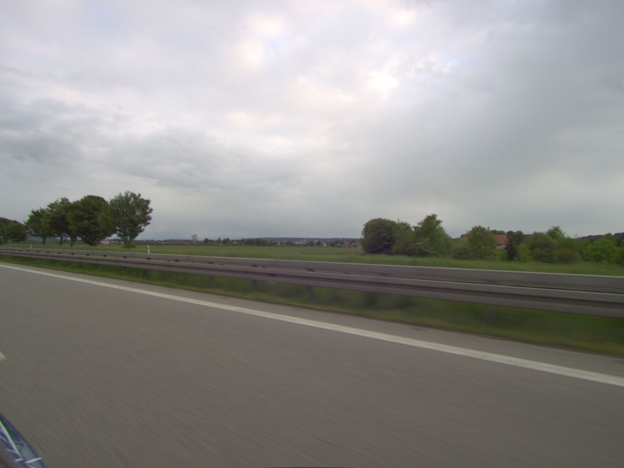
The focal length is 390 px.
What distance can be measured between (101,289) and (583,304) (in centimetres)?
1174

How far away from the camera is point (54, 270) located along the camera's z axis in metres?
18.3

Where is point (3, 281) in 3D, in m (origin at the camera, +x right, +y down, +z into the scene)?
(-11.04, 1.64, 13.90)

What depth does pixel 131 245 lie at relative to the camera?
212ft

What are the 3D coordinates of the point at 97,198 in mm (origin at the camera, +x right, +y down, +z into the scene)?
(-43937, -7037, 79482)

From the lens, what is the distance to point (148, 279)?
1381 centimetres

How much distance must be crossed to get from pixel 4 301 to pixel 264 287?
6.25 metres

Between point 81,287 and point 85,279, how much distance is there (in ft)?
8.31

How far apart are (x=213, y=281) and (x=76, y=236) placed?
269 ft

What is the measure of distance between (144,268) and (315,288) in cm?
721

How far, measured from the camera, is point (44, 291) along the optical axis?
36.6 ft

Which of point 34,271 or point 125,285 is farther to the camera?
point 34,271

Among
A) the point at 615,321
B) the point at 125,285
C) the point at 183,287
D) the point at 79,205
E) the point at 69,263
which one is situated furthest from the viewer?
the point at 79,205

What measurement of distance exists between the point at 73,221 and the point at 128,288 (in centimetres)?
7486

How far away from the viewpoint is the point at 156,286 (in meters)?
11.9

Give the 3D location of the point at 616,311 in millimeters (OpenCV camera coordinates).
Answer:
(3966, 977, 5092)

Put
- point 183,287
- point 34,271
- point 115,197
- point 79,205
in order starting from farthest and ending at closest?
point 79,205
point 115,197
point 34,271
point 183,287

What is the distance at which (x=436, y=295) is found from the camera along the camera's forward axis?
261 inches

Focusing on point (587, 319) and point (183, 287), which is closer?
point (587, 319)

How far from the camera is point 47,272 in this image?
17.9m

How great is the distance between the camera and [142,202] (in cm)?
6655

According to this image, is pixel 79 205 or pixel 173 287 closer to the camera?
pixel 173 287

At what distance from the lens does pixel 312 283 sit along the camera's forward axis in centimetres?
847
